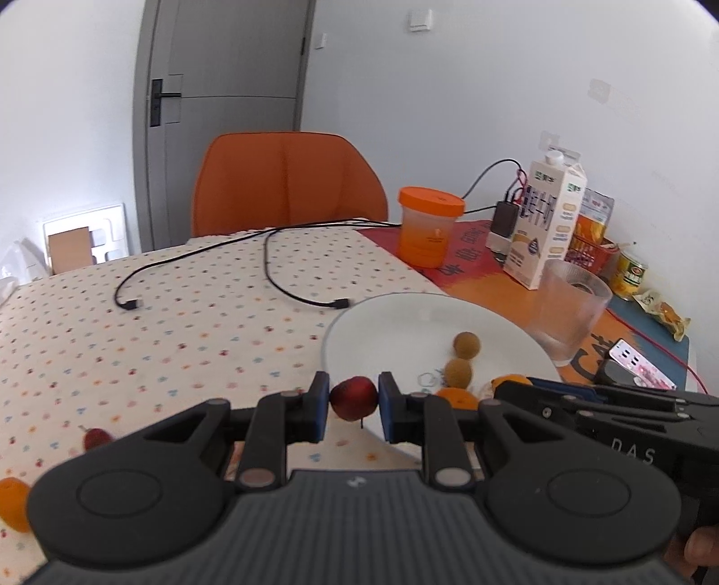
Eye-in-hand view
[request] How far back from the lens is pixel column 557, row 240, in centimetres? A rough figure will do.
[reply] 44 cm
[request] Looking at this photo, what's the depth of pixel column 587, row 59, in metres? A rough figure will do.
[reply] 0.48 m
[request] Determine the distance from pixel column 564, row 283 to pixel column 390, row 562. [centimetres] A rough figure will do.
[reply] 32 cm
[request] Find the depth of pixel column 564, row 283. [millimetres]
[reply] 279 mm
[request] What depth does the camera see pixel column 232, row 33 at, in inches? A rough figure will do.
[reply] 45 in
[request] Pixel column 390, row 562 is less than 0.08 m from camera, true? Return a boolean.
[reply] True
